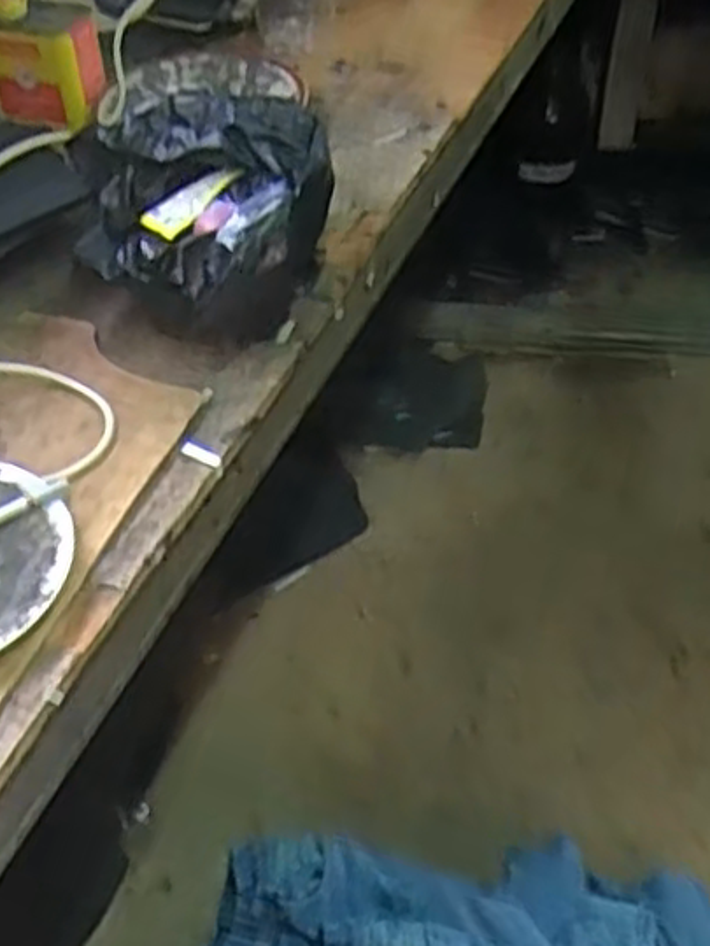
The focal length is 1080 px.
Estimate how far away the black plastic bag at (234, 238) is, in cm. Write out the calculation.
Edges: (204, 51), (204, 341)
Real size: about 22.8 cm
Size in the image = 341 - 51 = 290 px
Depth = focal length * real size / size in the image = 1080 * 22.8 / 290 = 84.9 cm
